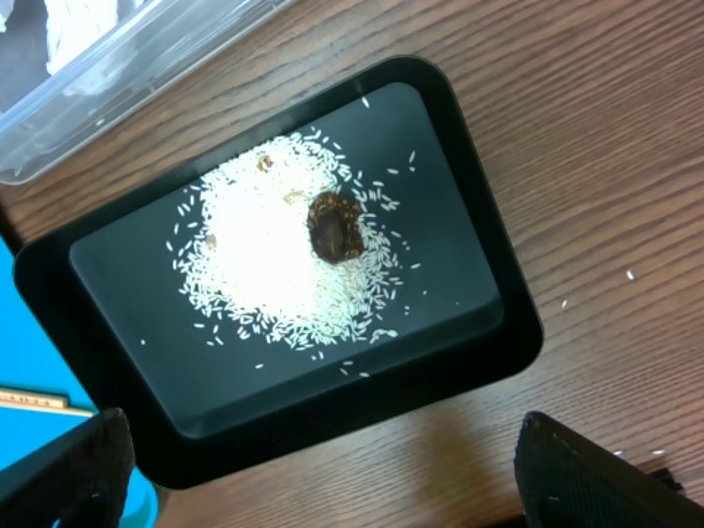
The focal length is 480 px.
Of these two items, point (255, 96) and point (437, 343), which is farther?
point (437, 343)

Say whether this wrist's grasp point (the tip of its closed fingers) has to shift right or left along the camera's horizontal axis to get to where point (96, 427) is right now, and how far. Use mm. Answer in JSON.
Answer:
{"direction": "left", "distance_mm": 38}

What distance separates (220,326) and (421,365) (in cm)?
13.7

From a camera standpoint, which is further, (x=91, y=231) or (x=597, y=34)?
(x=91, y=231)

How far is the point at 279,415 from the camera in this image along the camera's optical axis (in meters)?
0.33

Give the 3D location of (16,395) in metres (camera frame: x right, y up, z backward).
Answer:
(-0.245, -0.096, -0.330)

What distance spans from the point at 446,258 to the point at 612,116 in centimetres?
12.1

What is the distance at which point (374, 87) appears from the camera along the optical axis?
26.9cm

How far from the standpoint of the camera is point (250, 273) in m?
0.30

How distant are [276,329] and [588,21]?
255mm

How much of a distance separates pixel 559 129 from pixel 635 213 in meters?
0.07

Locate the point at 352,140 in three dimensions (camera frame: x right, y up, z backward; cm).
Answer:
(0.0, 7.2, -27.9)

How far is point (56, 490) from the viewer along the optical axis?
0.220 ft

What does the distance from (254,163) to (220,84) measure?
0.05m

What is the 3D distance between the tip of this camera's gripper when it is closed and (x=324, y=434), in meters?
0.23

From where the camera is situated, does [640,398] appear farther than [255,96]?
Yes

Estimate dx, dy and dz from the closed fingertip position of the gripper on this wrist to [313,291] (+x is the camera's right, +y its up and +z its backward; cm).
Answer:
(-1.9, 1.7, -21.3)

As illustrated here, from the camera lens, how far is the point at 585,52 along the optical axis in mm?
266

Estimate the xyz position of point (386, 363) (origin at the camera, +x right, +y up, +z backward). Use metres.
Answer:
(0.023, -0.067, -0.323)

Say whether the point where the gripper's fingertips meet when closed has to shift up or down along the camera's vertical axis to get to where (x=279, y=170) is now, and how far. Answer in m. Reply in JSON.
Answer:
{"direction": "up", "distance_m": 0.090}

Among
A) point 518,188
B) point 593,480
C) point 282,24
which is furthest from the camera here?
point 518,188

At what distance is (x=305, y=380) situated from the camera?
1.080 ft

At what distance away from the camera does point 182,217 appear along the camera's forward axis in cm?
29.5

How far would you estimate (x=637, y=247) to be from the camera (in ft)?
0.98

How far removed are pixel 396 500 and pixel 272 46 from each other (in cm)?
32.7

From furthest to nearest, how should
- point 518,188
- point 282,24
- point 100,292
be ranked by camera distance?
point 100,292
point 518,188
point 282,24

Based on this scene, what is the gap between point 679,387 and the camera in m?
0.33
